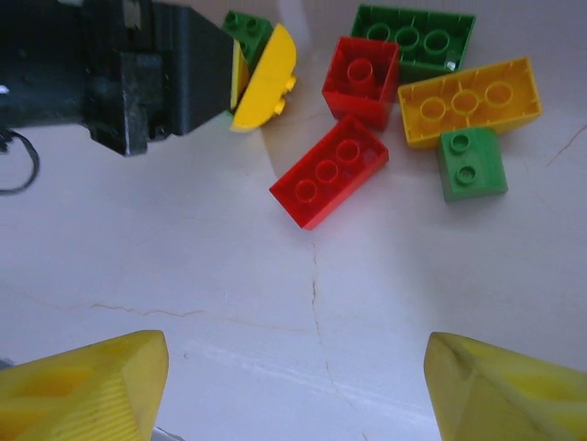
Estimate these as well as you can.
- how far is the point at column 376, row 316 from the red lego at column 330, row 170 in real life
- 0.088 m
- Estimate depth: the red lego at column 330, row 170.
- 0.204 m
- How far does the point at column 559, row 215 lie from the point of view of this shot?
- 0.185 m
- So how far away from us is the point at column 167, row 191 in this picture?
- 0.259 m
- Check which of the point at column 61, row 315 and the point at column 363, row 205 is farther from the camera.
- the point at column 61, row 315
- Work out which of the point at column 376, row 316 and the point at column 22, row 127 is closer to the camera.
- the point at column 22, row 127
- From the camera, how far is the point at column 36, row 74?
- 0.135 m
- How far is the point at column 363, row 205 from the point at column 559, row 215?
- 0.101 m
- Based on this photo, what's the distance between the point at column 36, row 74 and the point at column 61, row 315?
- 0.208 m
